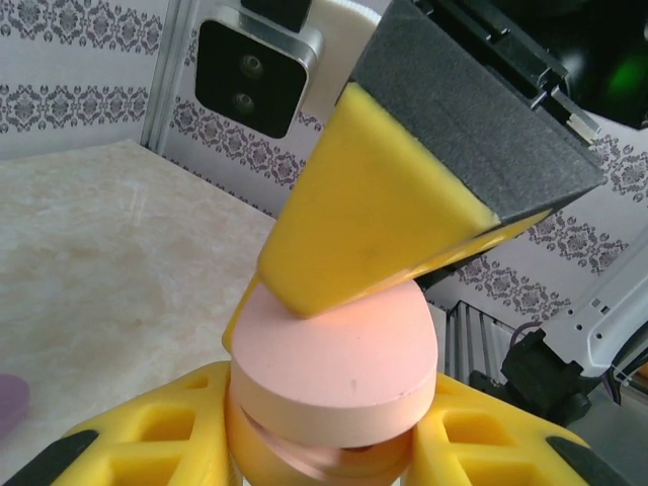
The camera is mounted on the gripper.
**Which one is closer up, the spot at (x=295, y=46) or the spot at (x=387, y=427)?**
The closer one is the spot at (x=387, y=427).

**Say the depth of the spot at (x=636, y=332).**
387 millimetres from the camera.

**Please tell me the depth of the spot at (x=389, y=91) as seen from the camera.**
Maybe 62 millimetres.

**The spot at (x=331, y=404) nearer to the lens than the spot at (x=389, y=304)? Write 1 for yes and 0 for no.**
1

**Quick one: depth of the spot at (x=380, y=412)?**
Roughly 61 millimetres from the viewpoint.

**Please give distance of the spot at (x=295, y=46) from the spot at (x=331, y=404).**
Straight line: 119 millimetres.

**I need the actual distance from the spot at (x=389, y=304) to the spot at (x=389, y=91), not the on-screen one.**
41 millimetres

